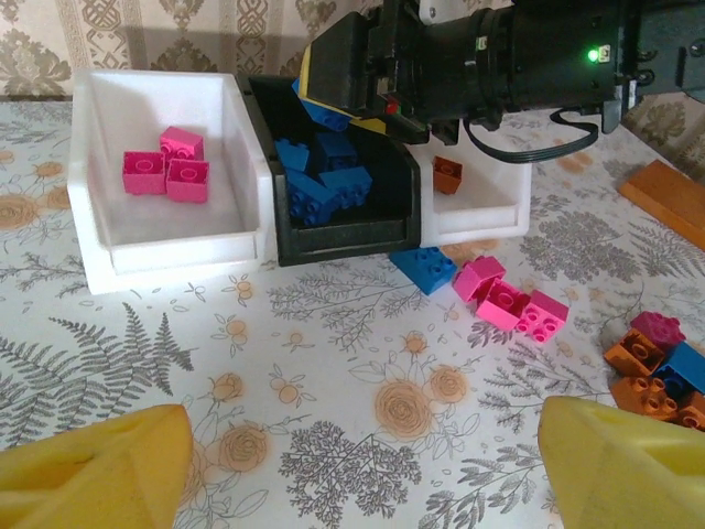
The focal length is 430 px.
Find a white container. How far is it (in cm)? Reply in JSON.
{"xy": [133, 110], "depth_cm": 35.7}
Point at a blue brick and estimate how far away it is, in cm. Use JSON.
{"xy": [426, 267], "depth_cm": 35.7}
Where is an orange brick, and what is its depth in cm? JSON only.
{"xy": [635, 357], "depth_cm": 34.4}
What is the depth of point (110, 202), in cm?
34.4
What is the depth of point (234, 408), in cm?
26.5
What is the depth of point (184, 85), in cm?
35.9
